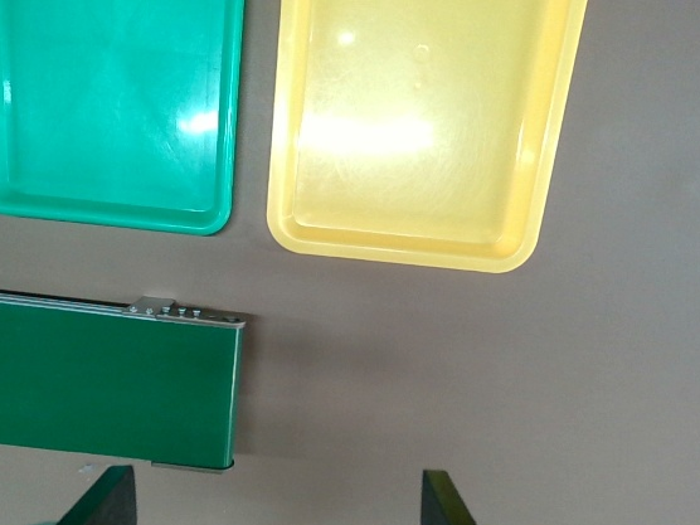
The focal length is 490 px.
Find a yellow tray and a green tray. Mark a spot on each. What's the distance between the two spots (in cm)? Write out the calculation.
Yellow tray: pixel (419, 107), depth ≈ 47.0 cm
Green tray: pixel (103, 100), depth ≈ 47.4 cm
Difference in the image plane ≈ 30.8 cm
Depth difference = 47.4 - 47.0 = 0.4 cm
Total distance = sqrt(difference in the image plane^2 + depth difference^2) = sqrt(30.8^2 + 0.4^2) = 30.8 cm
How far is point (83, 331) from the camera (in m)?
0.46
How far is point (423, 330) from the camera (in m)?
0.53
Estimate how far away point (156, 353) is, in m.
0.47
